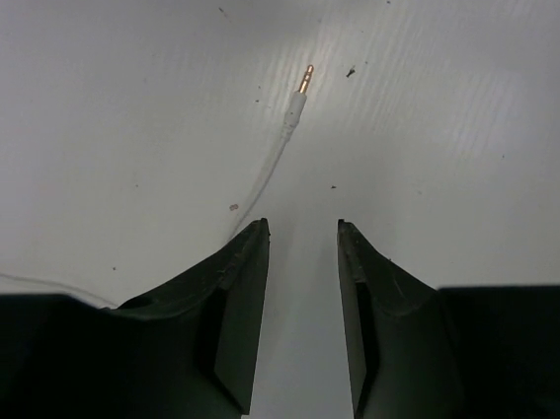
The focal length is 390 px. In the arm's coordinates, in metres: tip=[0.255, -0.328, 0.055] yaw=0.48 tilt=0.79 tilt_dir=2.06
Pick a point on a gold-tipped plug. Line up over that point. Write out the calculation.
Gold-tipped plug: pixel (303, 86)
Spot straight below the gripper: (306, 212)
Error right in the image ≈ -0.001 m
Error up in the image ≈ 0.061 m
Image right, in the arm's axes = (cos(yaw), sin(yaw)) = (cos(0.48), sin(0.48)) = (0.887, 0.462)
Image up, in the arm's axes = (-sin(yaw), cos(yaw)) = (-0.462, 0.887)
Move = error right × image right + error up × image up = -0.001 × (0.887, 0.462) + 0.061 × (-0.462, 0.887) = (-0.029, 0.054) m
Target = tip + move = (0.255, -0.328) + (-0.029, 0.054) = (0.226, -0.274) m
Length of the move = √((-0.029)² + 0.054²) = 0.061 m
Lined up already (within 0.02 m)? 0.061 ≥ 0.02, so no
